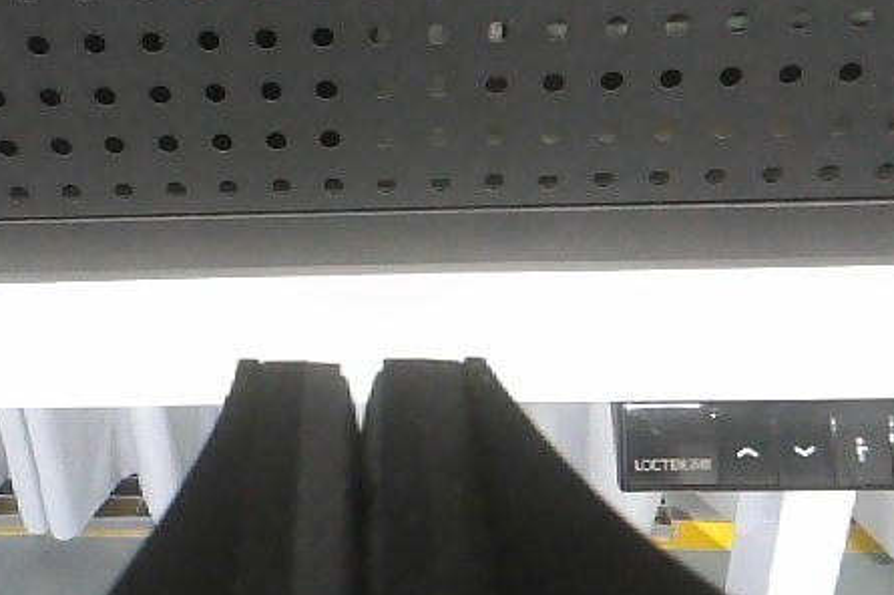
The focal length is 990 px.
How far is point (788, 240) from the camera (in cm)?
29.7
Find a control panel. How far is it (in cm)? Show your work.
Pixel: (804, 455)
Edges: (808, 401), (809, 492)
Apparent span = √((809 − 808)² + (492 − 401)²) = 91 px
Real span ≈ 2.7 cm
Distance from the camera = focal length × real span ÷ apparent span = 990 × 2.7 ÷ 91 = 29.4 cm
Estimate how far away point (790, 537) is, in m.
0.668
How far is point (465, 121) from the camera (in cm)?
28.2
